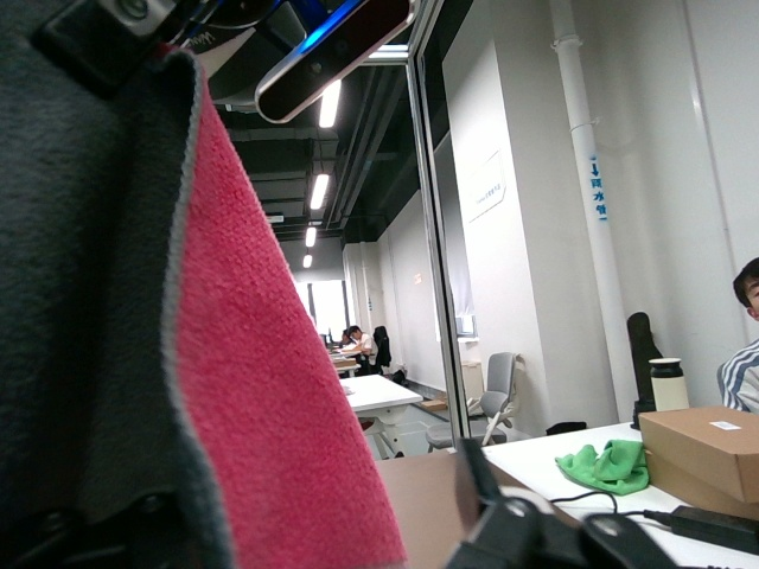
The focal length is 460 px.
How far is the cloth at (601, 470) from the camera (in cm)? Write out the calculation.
Physical size ~ 15.2 cm
Endpoints: (568, 477), (645, 462)
Apparent size = sqrt((645 - 568)**2 + (477 - 462)**2) = 78 px
Distance = focal length * physical size / apparent size = 460 * 15.2 / 78 = 89.6 cm
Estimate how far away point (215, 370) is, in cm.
11.4
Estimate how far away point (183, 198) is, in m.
0.123
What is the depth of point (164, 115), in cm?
13.6
